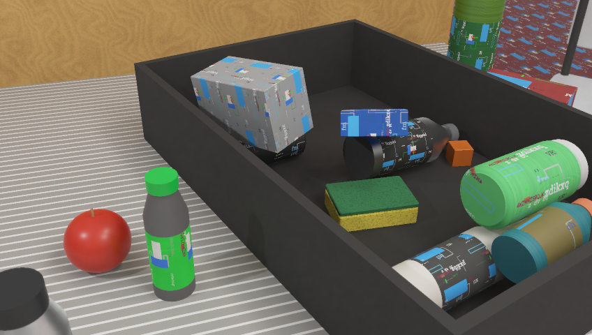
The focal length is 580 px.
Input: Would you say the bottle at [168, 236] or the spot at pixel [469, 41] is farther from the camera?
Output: the spot at pixel [469, 41]
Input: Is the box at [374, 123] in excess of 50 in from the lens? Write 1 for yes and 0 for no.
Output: 0
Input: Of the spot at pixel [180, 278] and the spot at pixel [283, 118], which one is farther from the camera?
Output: the spot at pixel [283, 118]
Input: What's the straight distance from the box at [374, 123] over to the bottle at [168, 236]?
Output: 10.4 in
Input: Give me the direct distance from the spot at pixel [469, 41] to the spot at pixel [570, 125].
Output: 10.3 in
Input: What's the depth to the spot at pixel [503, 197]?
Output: 21.6 in
